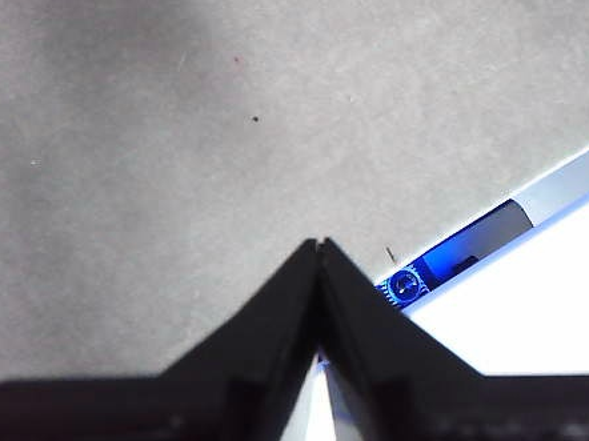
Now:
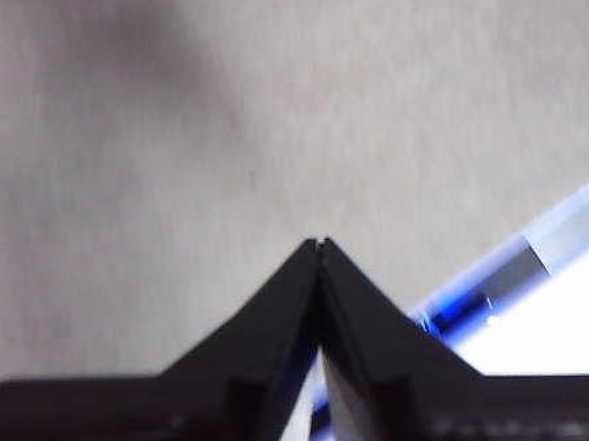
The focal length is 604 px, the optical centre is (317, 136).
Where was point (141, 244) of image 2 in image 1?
[142, 179]
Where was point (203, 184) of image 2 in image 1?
[205, 122]
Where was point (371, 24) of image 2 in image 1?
out of view
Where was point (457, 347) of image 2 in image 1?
[454, 294]
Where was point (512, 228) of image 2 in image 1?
[514, 180]
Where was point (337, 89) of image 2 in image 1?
[344, 34]
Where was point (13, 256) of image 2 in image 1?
[12, 184]
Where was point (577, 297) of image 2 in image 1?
[576, 251]
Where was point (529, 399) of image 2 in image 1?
on the gripper
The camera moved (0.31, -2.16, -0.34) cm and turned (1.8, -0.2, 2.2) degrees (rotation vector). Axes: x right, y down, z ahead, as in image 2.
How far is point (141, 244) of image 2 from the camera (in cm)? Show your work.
Same point in image 1: (142, 179)
Lens distortion: small
Without the rotation = (142, 179) rotated by (-1.8, 0.2, -2.2) degrees = (146, 205)
Disparity in y = 205 − 244 = -39 px
Pixels from centre = 205 − 136 = 69 px
Depth = (focal length × move down − pixels from centre × move ahead) ÷ disparity = (604 × (-2.16) − 69 × (-0.34)) ÷ (-39) = (-1304.64 − (-23.46)) ÷ (-39) = -1281.18 ÷ (-39) = 32.9 cm
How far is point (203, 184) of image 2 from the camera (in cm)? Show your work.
Same point in image 1: (205, 122)
Lens distortion: small
Without the rotation = (205, 122) rotated by (-1.8, 0.2, -2.2) degrees = (207, 145)
Disparity in y = 145 − 184 = -39 px
Pixels from centre = 145 − 136 = 9 px
Depth = (focal length × move down − pixels from centre × move ahead) ÷ disparity = (604 × (-2.16) − 9 × (-0.34)) ÷ (-39) = (-1304.64 − (-3.06)) ÷ (-39) = -1301.58 ÷ (-39) = 33.4 cm
